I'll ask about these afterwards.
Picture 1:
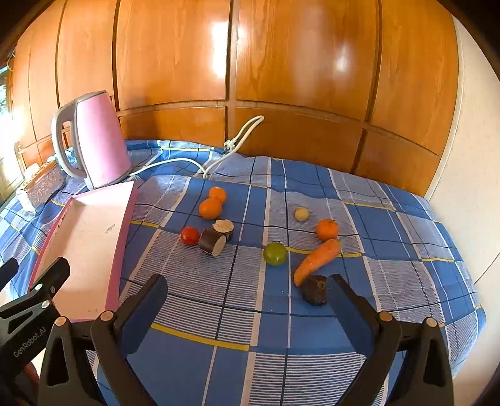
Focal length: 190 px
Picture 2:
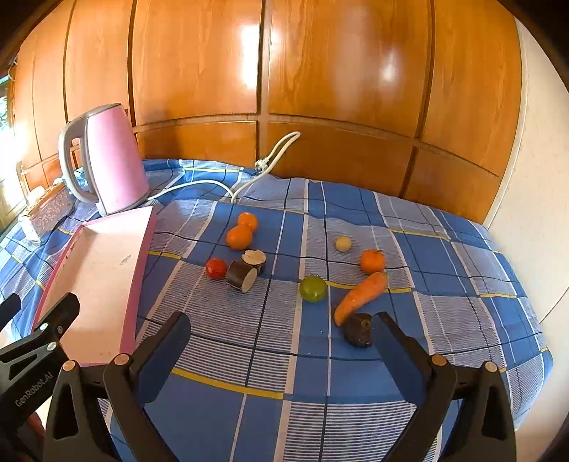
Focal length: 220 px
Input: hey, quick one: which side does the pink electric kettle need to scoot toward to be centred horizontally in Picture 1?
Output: right
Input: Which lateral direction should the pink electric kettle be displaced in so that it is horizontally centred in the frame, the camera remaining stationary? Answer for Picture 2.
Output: right
